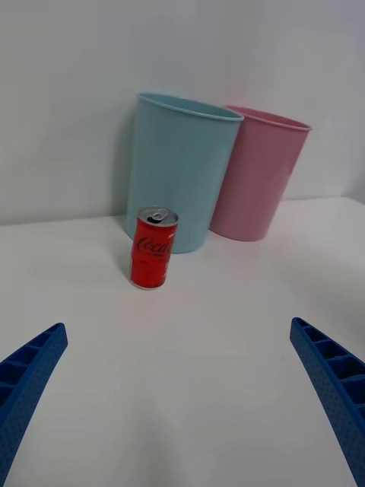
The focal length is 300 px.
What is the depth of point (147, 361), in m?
0.299
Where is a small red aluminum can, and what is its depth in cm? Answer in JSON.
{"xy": [152, 249], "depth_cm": 37.3}
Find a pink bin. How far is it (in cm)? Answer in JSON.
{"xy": [258, 173], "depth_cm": 51.6}
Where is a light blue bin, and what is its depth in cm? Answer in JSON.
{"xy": [179, 169], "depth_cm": 42.3}
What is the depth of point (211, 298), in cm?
41.1
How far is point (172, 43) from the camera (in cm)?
46.6
